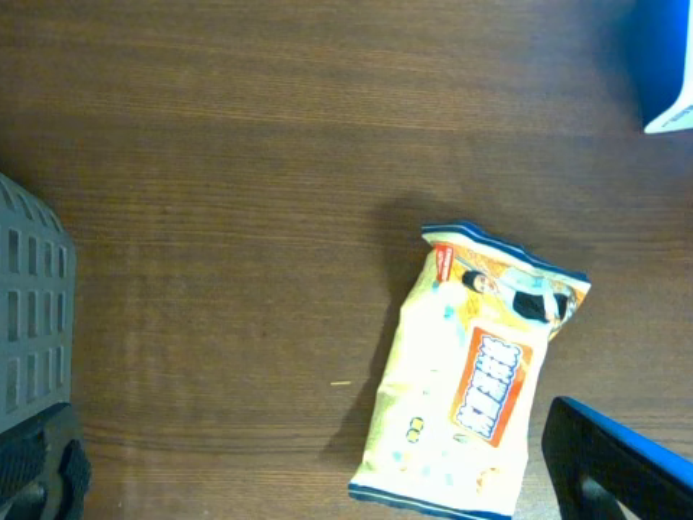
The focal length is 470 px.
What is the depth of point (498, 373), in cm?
34.4
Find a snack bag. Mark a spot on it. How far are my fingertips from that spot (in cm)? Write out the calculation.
Where the fingertips would meet: pixel (312, 427), depth ≈ 9.5 cm
Snack bag: pixel (493, 301), depth ≈ 33.8 cm
Ahead = object depth - fingertip depth = 33.8 - 9.5 = 24.3 cm
Right of the fingertips ≈ 12.8 cm
Down from the fingertips ≈ -0.5 cm
Total distance = √(ahead² + right² + down²) = √(24.3² + 12.8² + (-0.5)²) = 27.5 cm
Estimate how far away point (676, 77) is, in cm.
35.7
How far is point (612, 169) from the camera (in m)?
0.405
